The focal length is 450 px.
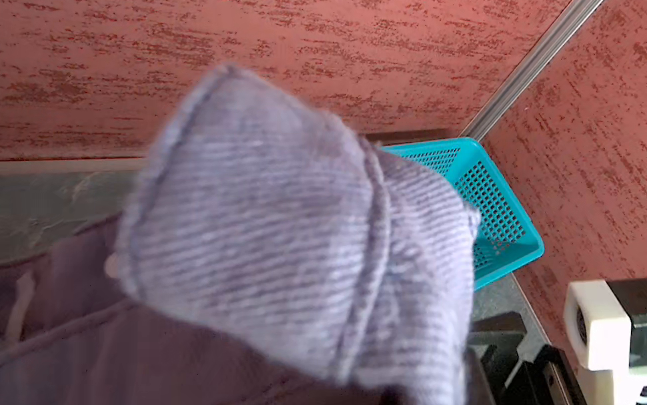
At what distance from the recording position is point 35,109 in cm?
60.5

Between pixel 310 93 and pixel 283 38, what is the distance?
0.427 feet

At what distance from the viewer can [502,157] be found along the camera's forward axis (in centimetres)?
95.9

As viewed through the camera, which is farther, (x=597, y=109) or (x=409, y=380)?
(x=597, y=109)

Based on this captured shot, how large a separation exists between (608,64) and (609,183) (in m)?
0.208

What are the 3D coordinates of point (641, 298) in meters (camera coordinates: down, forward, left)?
(0.047, 0.205, -0.158)

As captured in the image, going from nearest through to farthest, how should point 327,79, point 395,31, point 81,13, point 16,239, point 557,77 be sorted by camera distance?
point 81,13 < point 16,239 < point 395,31 < point 327,79 < point 557,77

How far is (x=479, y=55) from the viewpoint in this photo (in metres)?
0.779

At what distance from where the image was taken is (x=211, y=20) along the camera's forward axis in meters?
0.555

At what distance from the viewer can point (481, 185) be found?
0.898 m

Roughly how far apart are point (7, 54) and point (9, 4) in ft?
0.204

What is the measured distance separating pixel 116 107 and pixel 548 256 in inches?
31.09

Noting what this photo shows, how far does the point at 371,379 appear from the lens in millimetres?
83

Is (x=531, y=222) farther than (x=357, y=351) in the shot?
Yes

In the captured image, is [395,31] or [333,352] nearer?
[333,352]

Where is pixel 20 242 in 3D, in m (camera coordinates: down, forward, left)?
(0.032, 0.607, 0.322)

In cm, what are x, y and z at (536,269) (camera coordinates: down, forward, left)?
(13.6, 91.1, -45.1)

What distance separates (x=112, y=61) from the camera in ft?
1.872

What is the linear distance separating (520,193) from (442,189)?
36.41 inches

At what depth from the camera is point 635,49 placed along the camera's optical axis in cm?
66.4

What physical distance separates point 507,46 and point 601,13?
0.606 ft

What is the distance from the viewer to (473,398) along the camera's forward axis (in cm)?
8.1

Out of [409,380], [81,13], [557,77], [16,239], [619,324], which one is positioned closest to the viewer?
[409,380]
